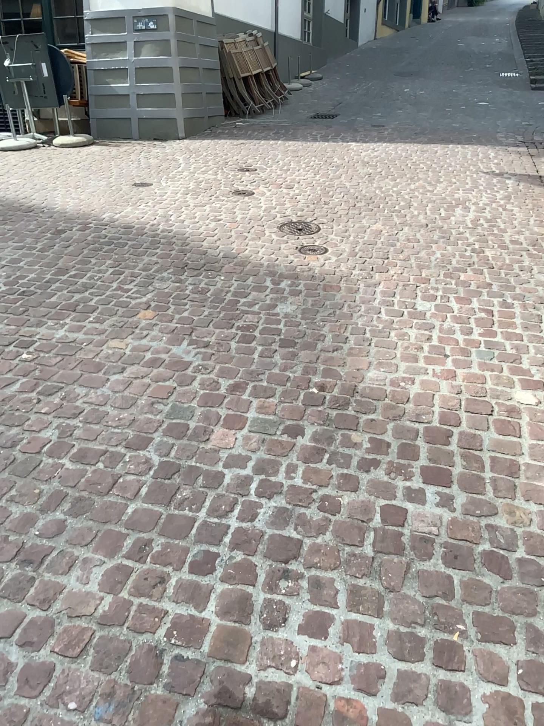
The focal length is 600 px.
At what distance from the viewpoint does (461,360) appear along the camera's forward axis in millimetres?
2760

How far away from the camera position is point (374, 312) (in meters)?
3.20

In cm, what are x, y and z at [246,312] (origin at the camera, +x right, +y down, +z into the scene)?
(-13, -23, 319)

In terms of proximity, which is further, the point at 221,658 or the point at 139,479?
the point at 139,479

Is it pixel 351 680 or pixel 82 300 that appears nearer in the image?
pixel 351 680

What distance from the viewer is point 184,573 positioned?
66.6 inches

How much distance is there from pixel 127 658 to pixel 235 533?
473 mm

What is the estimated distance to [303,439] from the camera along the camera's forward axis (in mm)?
2250

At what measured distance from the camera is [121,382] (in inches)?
102

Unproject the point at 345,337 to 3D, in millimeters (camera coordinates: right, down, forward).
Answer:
(366, -86, 2951)

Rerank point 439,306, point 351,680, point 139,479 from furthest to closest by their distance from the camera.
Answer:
point 439,306 → point 139,479 → point 351,680

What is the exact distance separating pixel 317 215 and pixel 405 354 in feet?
6.91

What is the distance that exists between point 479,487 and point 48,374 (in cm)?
181

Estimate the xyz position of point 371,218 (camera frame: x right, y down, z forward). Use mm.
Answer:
(756, -1029, 4547)

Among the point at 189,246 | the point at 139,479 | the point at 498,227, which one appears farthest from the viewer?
the point at 498,227

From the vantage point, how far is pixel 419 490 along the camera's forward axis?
2.01 meters

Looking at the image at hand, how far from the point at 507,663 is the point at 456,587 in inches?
9.2

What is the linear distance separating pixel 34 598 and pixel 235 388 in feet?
3.82

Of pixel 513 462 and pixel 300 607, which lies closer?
pixel 300 607

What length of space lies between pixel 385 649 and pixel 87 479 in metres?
1.09

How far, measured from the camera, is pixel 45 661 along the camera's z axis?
4.82ft

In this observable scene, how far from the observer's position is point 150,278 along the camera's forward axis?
11.8 feet

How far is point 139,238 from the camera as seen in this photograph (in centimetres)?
418
